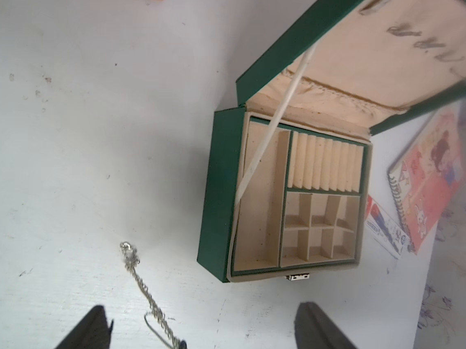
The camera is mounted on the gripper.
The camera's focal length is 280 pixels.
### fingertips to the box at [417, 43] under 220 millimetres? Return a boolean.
false

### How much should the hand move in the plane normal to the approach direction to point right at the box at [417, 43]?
right by 187 millimetres; up by 64 millimetres

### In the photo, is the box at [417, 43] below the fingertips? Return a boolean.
false

